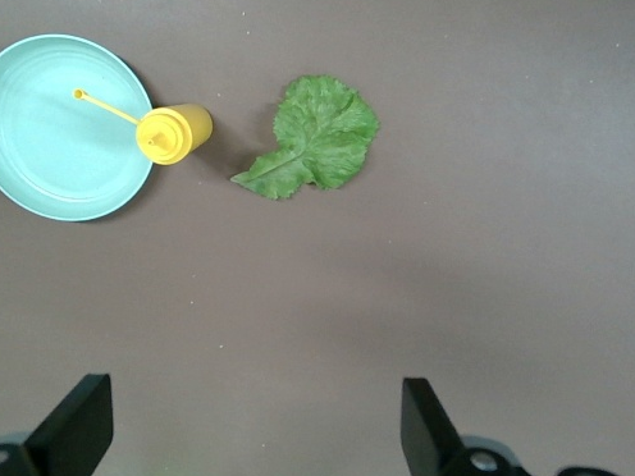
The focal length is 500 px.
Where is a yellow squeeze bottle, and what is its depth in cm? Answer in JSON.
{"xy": [173, 134], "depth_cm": 40.6}
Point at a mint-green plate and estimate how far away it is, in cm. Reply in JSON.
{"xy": [60, 129], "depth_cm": 54.6}
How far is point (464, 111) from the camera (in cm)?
55.4
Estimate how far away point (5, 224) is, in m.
0.576
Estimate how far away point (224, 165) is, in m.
0.564
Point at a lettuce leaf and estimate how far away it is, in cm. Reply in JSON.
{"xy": [314, 136], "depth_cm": 54.8}
